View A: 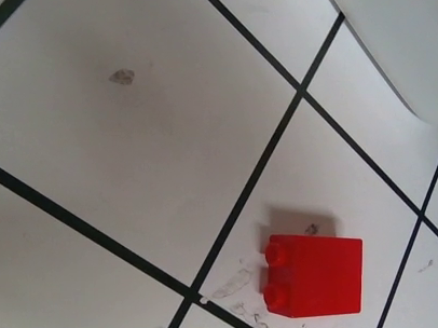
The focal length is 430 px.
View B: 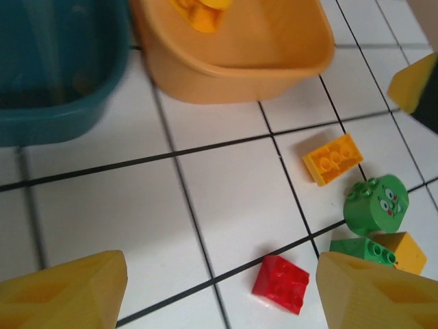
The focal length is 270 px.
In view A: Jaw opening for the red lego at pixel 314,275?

about 4.2 cm

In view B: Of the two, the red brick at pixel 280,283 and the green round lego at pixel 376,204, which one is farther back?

the green round lego

